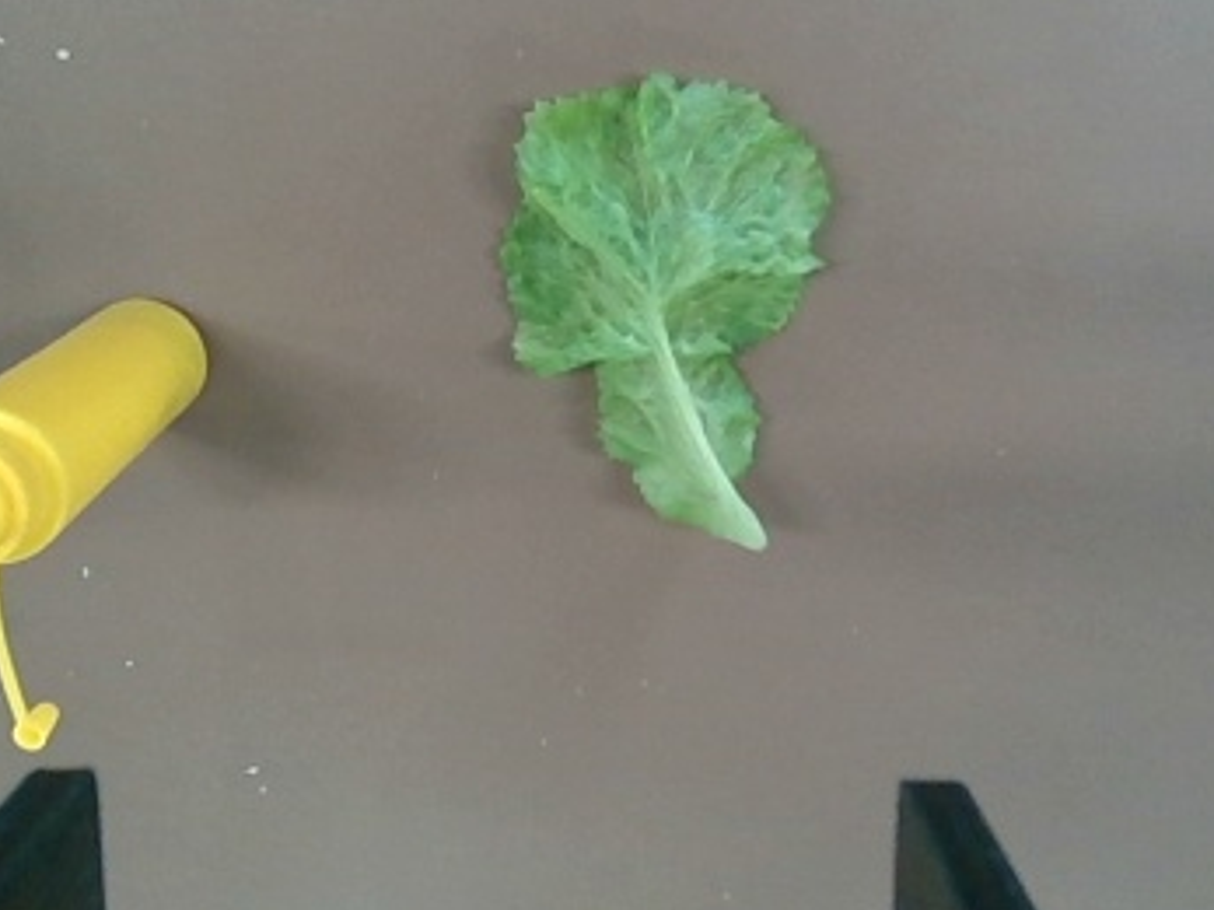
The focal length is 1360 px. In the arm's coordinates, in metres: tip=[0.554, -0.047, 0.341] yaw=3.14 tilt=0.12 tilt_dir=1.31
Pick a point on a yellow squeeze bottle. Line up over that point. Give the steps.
Yellow squeeze bottle: pixel (19, 453)
Spot straight below the gripper: (588, 270)
Offset right in the image ≈ -0.153 m
Offset up in the image ≈ -0.023 m
Image right, in the arm's axes = (cos(yaw), sin(yaw)) = (cos(3.14), sin(3.14)) = (-1.000, 0.002)
Image up, in the arm's axes = (-sin(yaw), cos(yaw)) = (-0.002, -1.000)
Move = offset right * image right + offset up * image up = -0.153 * (-1.000, 0.002) + (-0.023) * (-0.002, -1.000) = (0.153, 0.023) m
Goal = tip + move = (0.554, -0.047) + (0.153, 0.023) = (0.707, -0.024) m
Length of the move = sqrt(0.153^2 + 0.023^2) = 0.155 m
Lined up already (within 0.02 m)? 0.155 >= 0.02, so no
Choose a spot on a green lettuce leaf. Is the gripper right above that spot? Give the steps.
Green lettuce leaf: pixel (655, 257)
Spot straight below the gripper: (588, 270)
Offset right in the image ≈ 0.024 m
Offset up in the image ≈ 0.006 m
Image right, in the arm's axes = (cos(yaw), sin(yaw)) = (cos(3.14), sin(3.14)) = (-1.000, 0.002)
Image up, in the arm's axes = (-sin(yaw), cos(yaw)) = (-0.002, -1.000)
Move = offset right * image right + offset up * image up = 0.024 * (-1.000, 0.002) + 0.006 * (-0.002, -1.000) = (-0.024, -0.006) m
Goal = tip + move = (0.554, -0.047) + (-0.024, -0.006) = (0.530, -0.053) m
Length of the move = sqrt((-0.024)^2 + (-0.006)^2) = 0.025 m
Lined up (within 0.02 m)? 0.025 >= 0.02, so no
